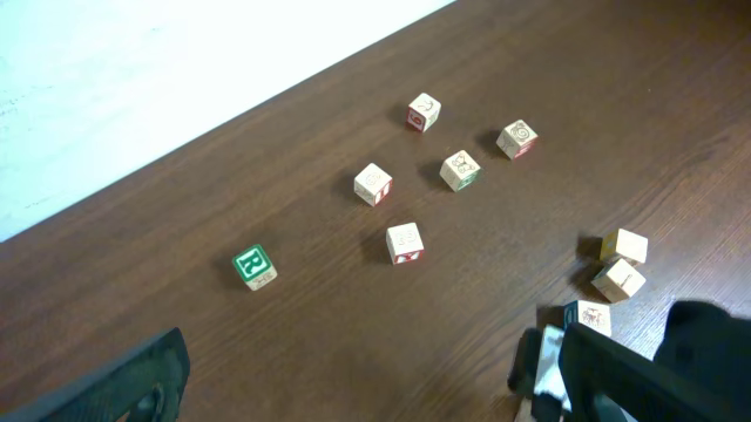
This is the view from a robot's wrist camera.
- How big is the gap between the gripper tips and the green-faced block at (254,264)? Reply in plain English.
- Distance from the claw tips to the green-faced block at (254,264) is estimated at 30.1 cm.
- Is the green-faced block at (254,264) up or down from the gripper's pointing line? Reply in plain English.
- For pointing at the green-faced block at (254,264), the required vertical shift in the gripper's own frame is down.
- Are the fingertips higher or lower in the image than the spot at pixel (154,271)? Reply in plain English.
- In the image, the fingertips appear lower than the spot at pixel (154,271).
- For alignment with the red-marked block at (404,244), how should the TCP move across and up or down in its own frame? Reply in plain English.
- To line the gripper up with the red-marked block at (404,244) in its own frame, it should move 2.8 cm right and 12.9 cm down.
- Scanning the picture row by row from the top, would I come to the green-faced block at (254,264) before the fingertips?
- Yes.
